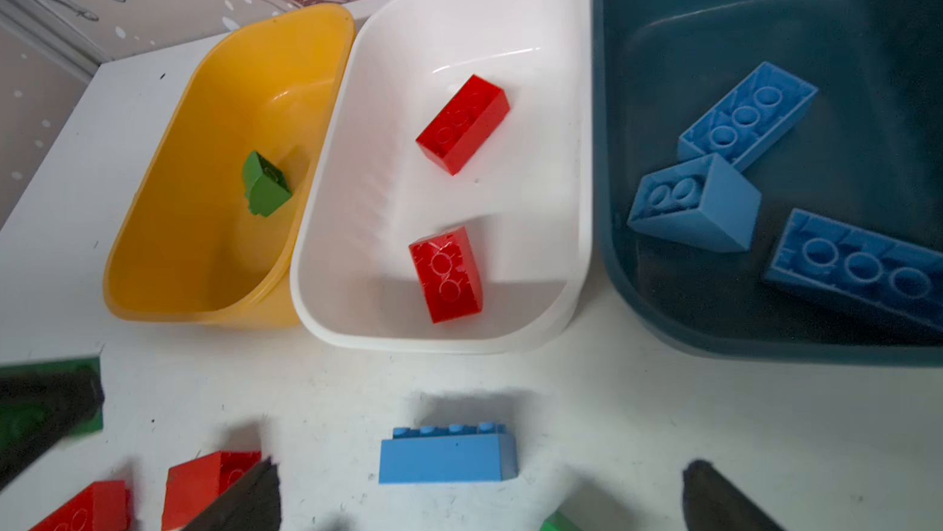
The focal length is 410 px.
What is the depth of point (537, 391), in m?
0.224
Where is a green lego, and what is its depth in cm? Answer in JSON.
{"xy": [264, 183], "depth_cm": 31.9}
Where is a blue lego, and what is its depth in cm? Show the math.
Position in the image: (878, 278)
Opposite edges: (855, 316), (880, 235)
Size in the image = √((880 - 855)² + (316 - 235)²) = 85 px
True size ≈ 3.6 cm
Distance from the camera = focal length · true size / size in the image = 410 · 3.6 / 85 = 17.4 cm
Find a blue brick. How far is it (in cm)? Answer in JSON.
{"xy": [429, 454], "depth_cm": 19.8}
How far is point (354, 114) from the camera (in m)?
0.278
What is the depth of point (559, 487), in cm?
20.3
